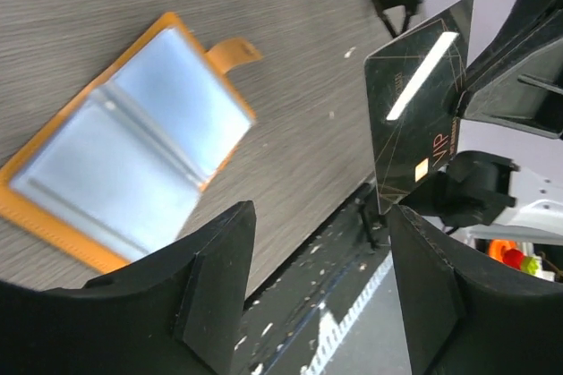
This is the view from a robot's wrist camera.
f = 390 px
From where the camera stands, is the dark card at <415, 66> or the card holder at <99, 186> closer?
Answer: The nearer one is the dark card.
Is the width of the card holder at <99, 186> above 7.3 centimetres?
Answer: Yep
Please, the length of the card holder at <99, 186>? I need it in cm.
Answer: I'd say 18.4 centimetres.
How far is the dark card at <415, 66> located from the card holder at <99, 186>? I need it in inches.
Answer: Just about 7.4 inches.
